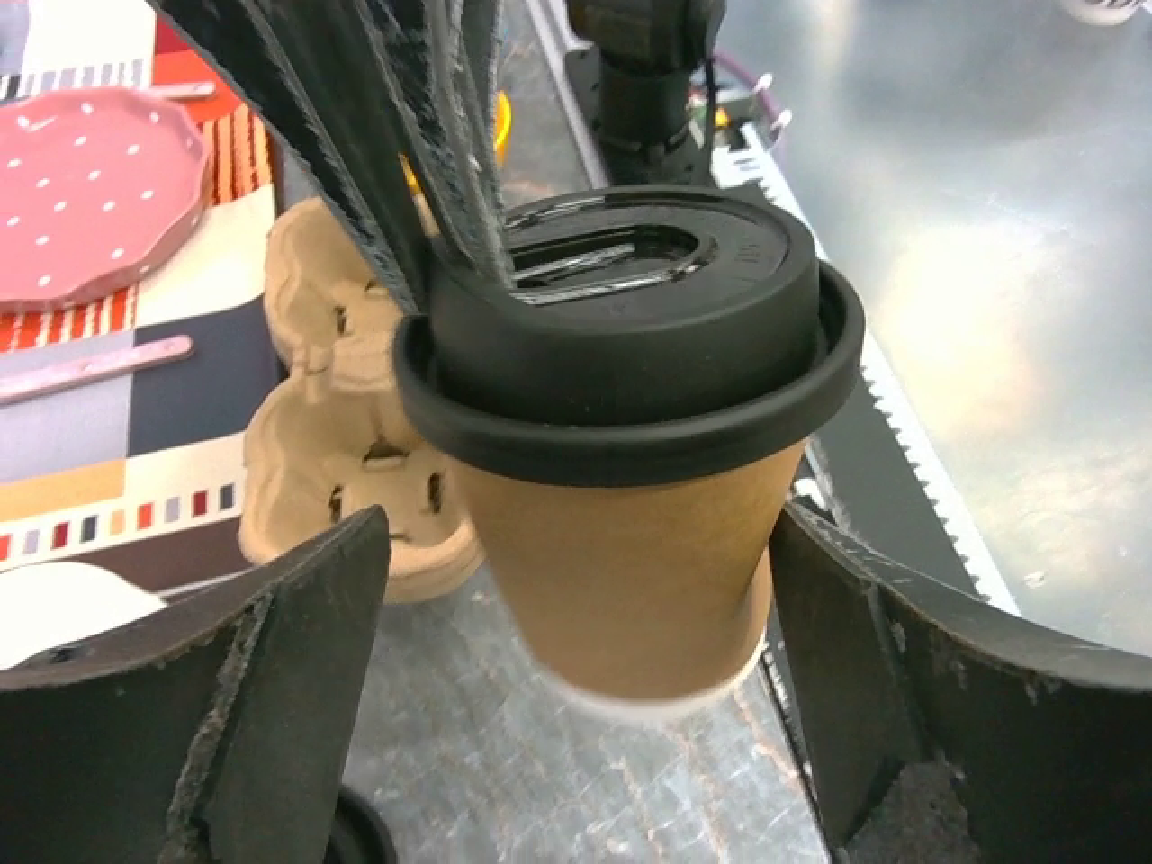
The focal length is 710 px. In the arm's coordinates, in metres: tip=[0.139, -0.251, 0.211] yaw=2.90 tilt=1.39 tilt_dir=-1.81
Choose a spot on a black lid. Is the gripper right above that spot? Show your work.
Black lid: pixel (661, 305)
Going straight down, the gripper lands at: (578, 523)
Error right in the picture ≈ 0.016 m
Error up in the picture ≈ 0.013 m
Picture right, in the arm's axes = (cos(yaw), sin(yaw)) = (cos(2.90), sin(2.90)) = (-0.971, 0.239)
Picture up, in the arm's axes = (-sin(yaw), cos(yaw)) = (-0.239, -0.971)
Move = error right × picture right + error up × picture up = 0.016 × (-0.971, 0.239) + 0.013 × (-0.239, -0.971) = (-0.019, -0.009) m
Target = tip + move = (0.139, -0.251) + (-0.019, -0.009) = (0.120, -0.260) m
Distance to move = √((-0.019)² + (-0.009)²) = 0.021 m
Lined up (within 0.02 m)? 0.021 ≥ 0.02, so no
